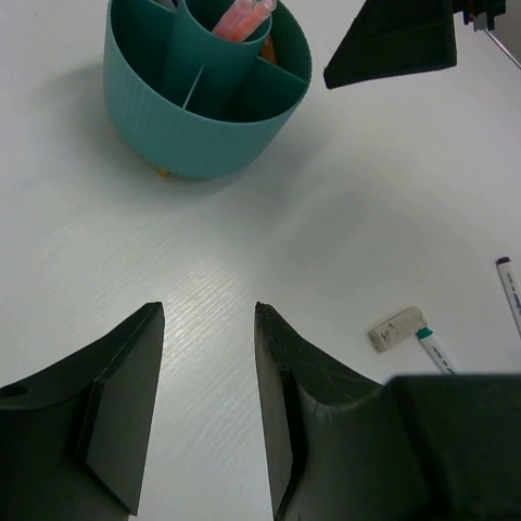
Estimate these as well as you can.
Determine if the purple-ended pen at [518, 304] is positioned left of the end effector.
No
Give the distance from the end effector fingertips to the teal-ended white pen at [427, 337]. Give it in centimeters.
The fingertips are 29.8 centimetres from the teal-ended white pen at [427, 337].
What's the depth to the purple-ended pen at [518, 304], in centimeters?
Its depth is about 42.8 centimetres.
